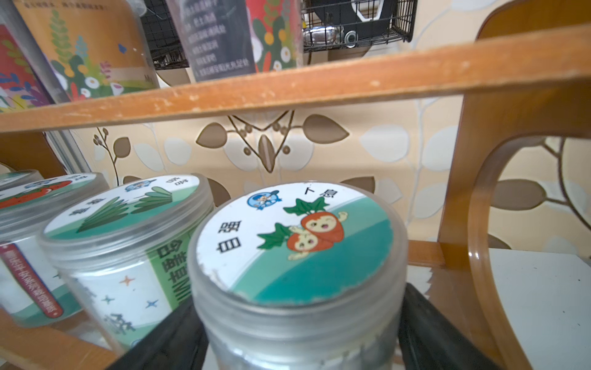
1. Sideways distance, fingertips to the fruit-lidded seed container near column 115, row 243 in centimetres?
left 8.8
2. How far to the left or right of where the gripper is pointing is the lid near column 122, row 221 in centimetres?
left 9.1
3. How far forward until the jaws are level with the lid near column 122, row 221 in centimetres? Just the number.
2.1
